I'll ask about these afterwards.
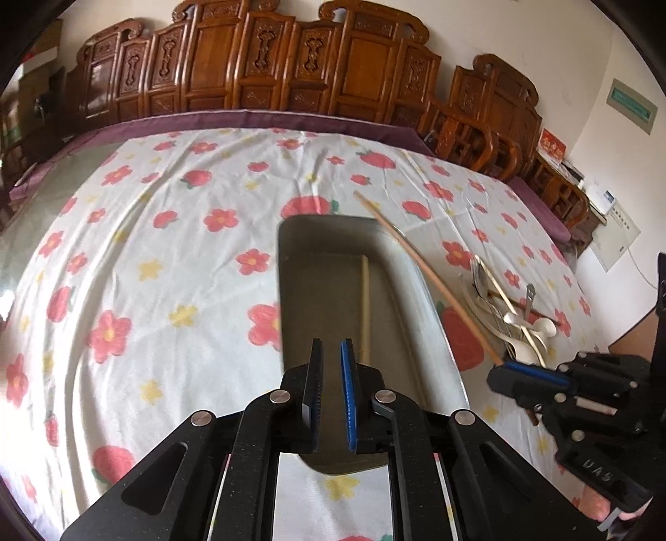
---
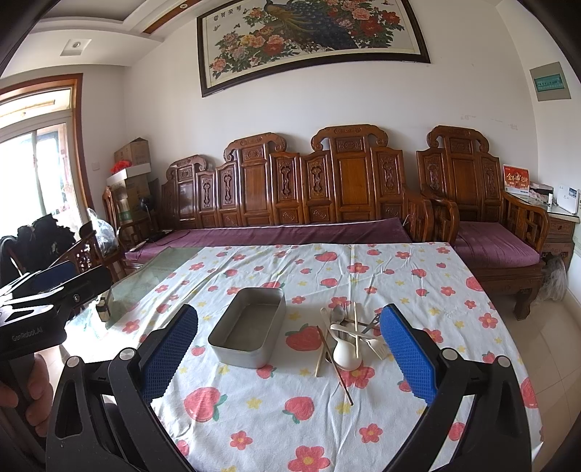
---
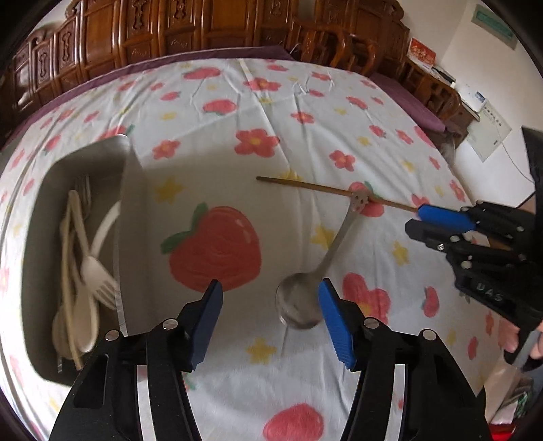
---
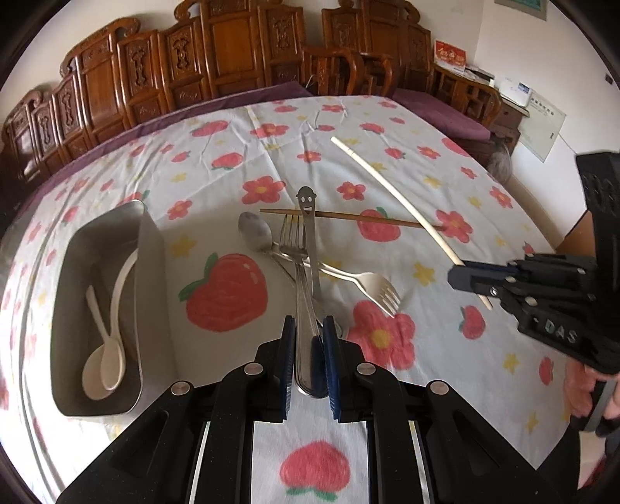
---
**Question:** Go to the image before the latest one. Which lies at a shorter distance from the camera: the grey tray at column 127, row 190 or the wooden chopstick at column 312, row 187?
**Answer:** the grey tray

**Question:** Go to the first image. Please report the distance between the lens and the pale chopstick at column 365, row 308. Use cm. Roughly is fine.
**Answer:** approximately 25cm

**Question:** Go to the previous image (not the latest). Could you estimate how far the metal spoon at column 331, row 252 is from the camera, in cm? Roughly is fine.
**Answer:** approximately 18cm

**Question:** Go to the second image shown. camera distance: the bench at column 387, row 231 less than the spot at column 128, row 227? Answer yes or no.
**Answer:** yes

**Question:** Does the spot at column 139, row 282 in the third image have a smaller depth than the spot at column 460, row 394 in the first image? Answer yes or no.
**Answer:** yes

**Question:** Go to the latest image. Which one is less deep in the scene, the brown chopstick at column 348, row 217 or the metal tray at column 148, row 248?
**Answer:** the metal tray

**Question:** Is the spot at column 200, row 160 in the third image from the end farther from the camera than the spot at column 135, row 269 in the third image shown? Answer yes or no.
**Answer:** yes

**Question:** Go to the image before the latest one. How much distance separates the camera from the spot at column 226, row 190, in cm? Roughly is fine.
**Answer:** approximately 20cm

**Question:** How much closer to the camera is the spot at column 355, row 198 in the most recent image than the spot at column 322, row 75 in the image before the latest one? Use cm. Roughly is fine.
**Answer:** 12cm

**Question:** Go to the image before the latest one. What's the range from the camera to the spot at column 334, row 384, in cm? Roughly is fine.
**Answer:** approximately 13cm

